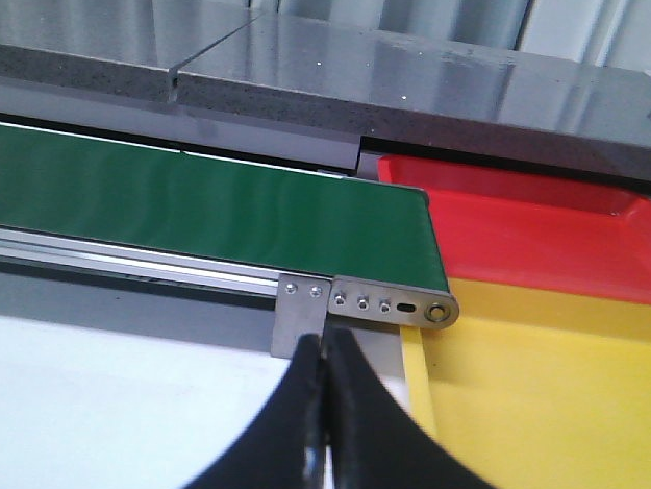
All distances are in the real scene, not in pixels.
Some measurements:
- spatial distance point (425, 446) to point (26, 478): 26 cm.
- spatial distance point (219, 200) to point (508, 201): 39 cm.
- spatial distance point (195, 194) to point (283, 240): 9 cm.
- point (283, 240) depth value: 35 cm.
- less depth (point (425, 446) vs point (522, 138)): Point (425, 446).
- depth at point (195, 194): 39 cm.
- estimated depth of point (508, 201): 63 cm.
